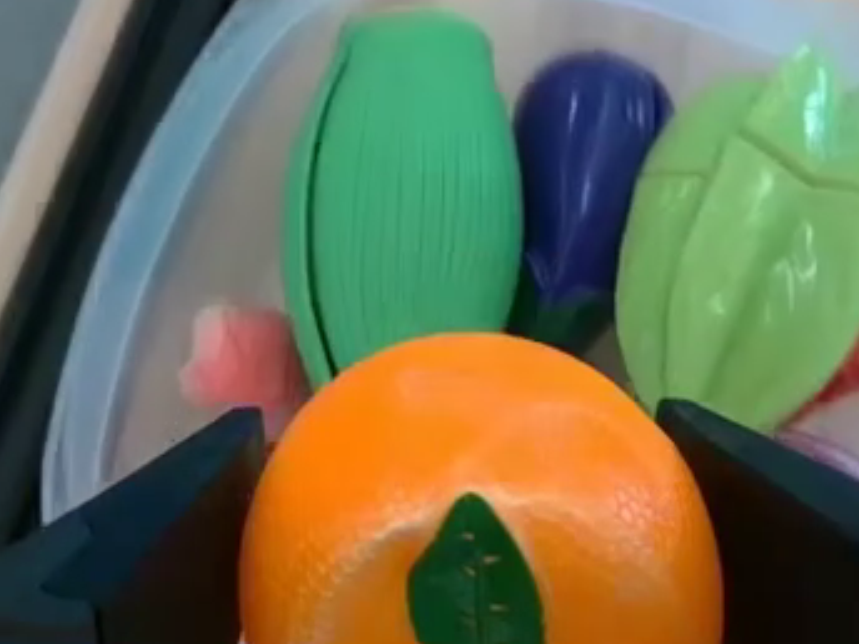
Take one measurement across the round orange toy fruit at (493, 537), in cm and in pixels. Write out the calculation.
Physical size ~ 4.7 cm
Edge pixels: (245, 537), (712, 537)
Size in the image = 712 - 245 = 467 px
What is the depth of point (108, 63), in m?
0.201
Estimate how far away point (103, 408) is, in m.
0.163
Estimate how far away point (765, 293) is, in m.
0.133
